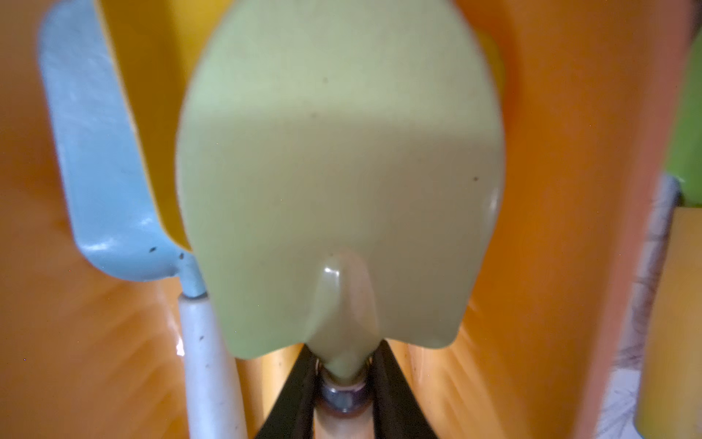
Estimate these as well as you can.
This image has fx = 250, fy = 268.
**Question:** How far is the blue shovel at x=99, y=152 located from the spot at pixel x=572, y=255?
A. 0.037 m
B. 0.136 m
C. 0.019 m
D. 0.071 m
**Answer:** B

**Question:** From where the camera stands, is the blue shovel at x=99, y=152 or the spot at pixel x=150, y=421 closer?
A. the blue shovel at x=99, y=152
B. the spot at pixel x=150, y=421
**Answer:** A

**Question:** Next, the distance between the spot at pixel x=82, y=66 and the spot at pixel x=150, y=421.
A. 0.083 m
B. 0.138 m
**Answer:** B

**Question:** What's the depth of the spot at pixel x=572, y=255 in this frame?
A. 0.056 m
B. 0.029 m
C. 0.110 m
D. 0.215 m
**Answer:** A

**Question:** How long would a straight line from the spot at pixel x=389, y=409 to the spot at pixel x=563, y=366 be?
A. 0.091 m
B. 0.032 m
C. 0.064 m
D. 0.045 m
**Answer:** D

